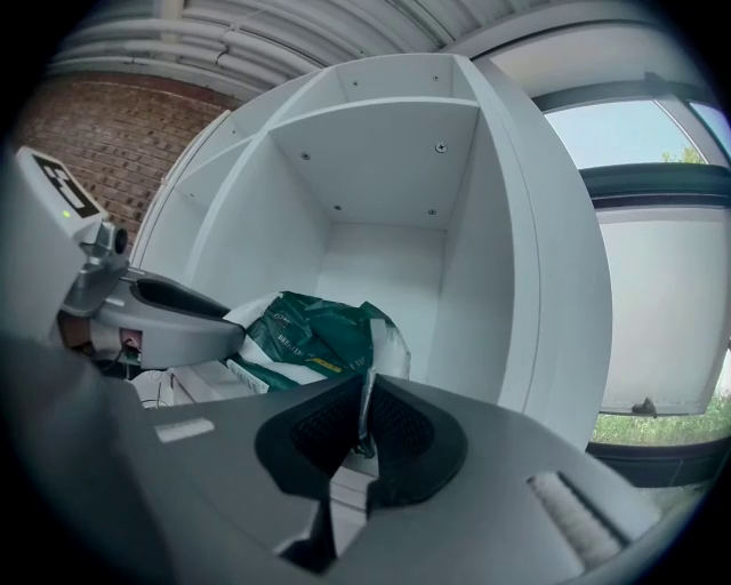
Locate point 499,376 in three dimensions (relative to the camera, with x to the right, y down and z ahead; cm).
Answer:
(6.3, 4.2, 6.5)

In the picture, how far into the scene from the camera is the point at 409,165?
0.20 meters

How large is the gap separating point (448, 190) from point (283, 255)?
0.27 metres

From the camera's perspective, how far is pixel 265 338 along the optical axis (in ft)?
0.44

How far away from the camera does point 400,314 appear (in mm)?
312

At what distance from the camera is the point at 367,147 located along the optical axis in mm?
183

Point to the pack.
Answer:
(307, 337)

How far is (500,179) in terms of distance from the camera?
84 millimetres

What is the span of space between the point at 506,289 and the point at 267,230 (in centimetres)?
26.8

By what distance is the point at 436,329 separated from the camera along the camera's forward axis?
268 mm

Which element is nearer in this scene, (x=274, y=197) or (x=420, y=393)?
(x=420, y=393)

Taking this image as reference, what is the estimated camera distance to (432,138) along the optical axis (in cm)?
15.0

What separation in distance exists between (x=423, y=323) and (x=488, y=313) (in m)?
0.21

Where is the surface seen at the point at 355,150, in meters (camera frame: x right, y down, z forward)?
(-0.015, -0.182, 0.189)

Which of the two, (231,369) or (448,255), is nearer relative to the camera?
(231,369)

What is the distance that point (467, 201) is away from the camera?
0.17 m

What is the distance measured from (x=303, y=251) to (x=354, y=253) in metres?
0.11

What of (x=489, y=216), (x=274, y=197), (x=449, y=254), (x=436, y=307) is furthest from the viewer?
(x=436, y=307)
